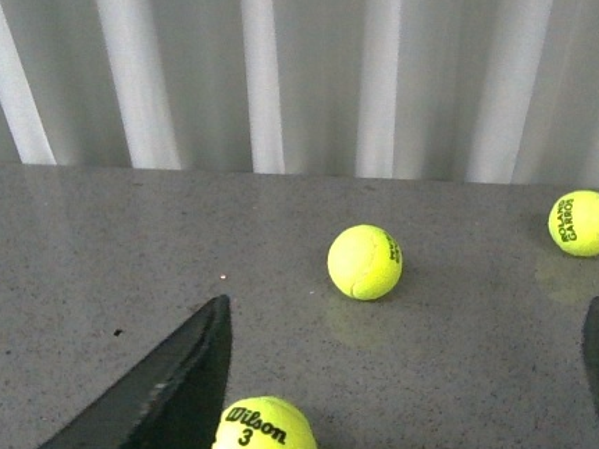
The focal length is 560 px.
sensor-to-spot at (29,221) distance (cm) ... 63
the spot at (35,230) range from camera (cm) ... 61
camera depth of the spot at (559,143) (cm) ... 68
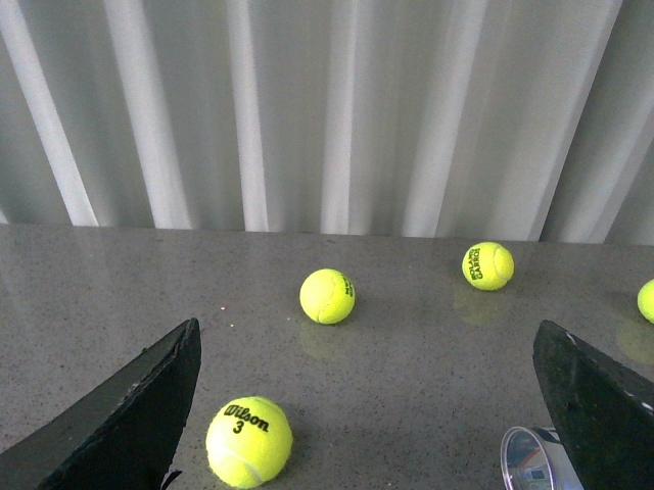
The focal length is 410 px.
sensor-to-spot at (162,280) distance (cm) ... 58
the spot at (251,251) range from camera (cm) ... 65
camera depth of the spot at (503,131) (cm) ... 64
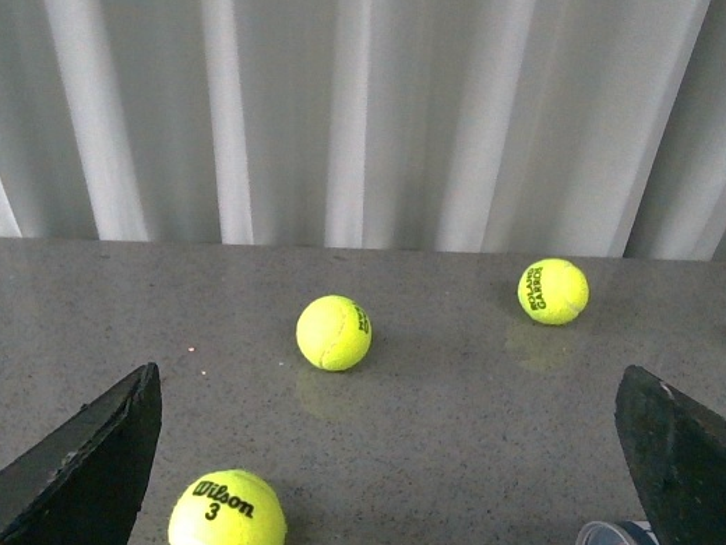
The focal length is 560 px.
sensor-to-spot at (415,182) distance (cm) ... 70
the spot at (77,299) range from camera (cm) ... 57
camera depth of the spot at (233,243) (cm) ... 71
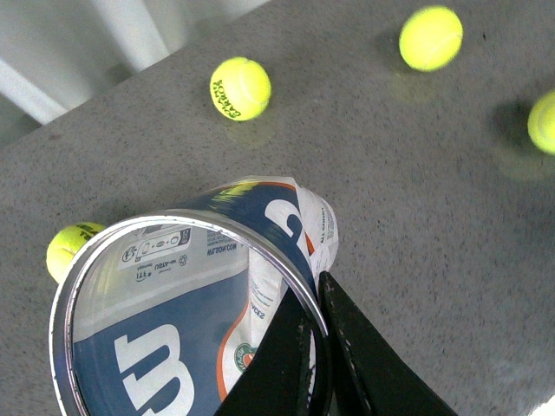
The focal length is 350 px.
sensor-to-spot at (178,34) distance (cm) ... 46
the spot at (119,162) range from camera (cm) ... 42
camera depth of the spot at (506,106) (cm) ... 40
